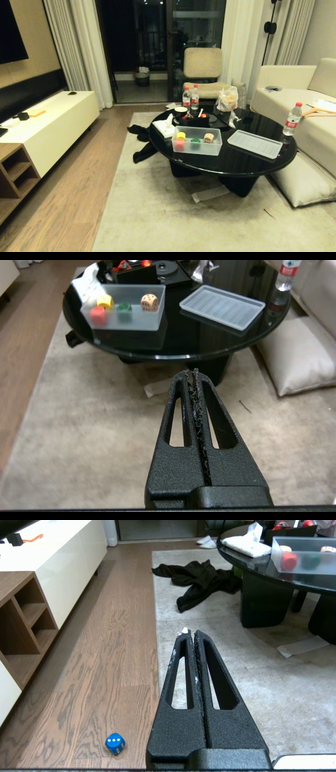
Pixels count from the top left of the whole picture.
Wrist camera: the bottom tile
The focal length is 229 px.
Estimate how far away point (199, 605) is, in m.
1.437
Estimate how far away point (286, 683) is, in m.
0.956
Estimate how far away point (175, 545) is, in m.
2.370
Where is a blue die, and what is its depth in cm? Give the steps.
Location: (115, 743)
Opposite edges: (108, 736), (122, 751)
Apparent span = √((122 - 108)² + (751 - 736)²) = 21 px
Actual span ≈ 6.7 cm
Distance = focal length × actual span / apparent span = 229 × 6.7 / 21 = 73.1 cm
